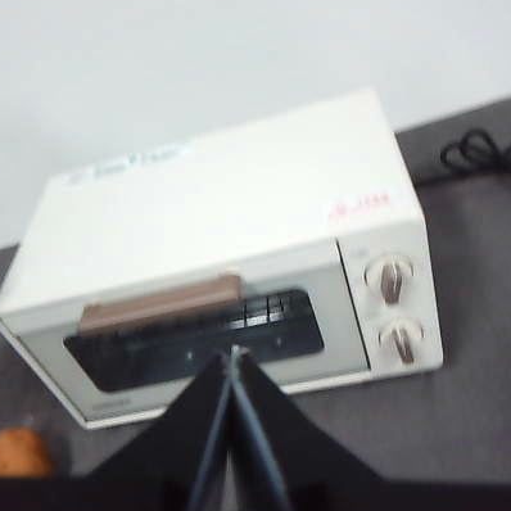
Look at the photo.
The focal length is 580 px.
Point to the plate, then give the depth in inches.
I don't see the plate anywhere in the frame.
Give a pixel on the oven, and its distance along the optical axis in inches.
(213, 267), 17.5 inches
